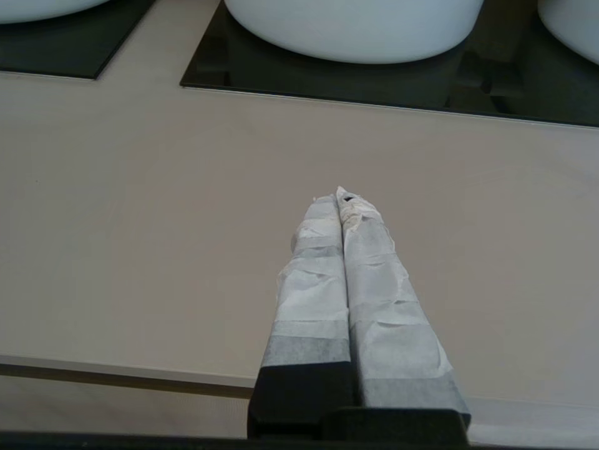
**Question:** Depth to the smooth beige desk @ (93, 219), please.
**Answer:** It's 21.1 centimeters away.

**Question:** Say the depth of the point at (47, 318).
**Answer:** About 17.9 centimeters.

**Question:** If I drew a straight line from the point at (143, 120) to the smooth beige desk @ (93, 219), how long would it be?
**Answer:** Straight line: 8.0 centimeters.

